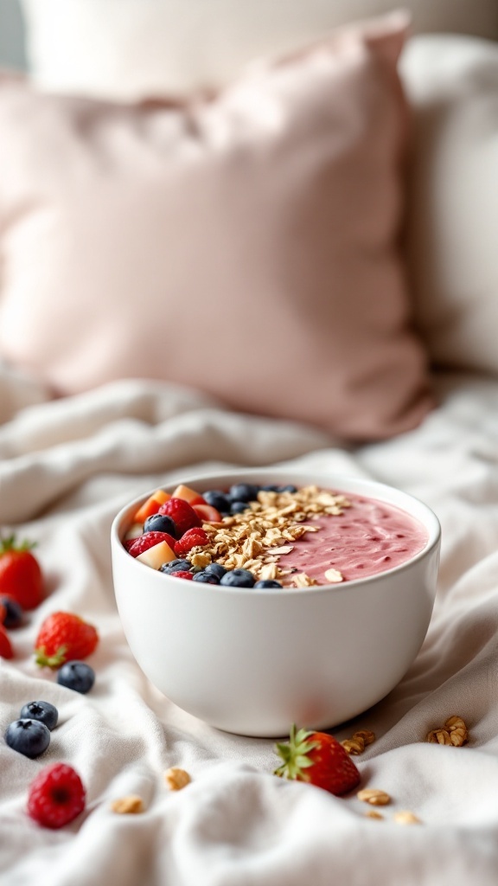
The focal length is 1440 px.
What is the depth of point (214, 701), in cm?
59.0
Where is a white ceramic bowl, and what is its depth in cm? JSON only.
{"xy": [278, 629], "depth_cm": 56.6}
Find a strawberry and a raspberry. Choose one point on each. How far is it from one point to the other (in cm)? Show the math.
Strawberry: pixel (317, 762), depth ≈ 55.4 cm
Raspberry: pixel (56, 796), depth ≈ 54.3 cm
Gap across the image ≈ 10.0 cm
Depth gap = 55.4 − 54.3 = 1.1 cm
Straight-line distance = √(gap across the image² + depth gap²) = √(10.0² + 1.1²) = 10.1 cm
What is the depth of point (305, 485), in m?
0.71
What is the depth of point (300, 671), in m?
0.57
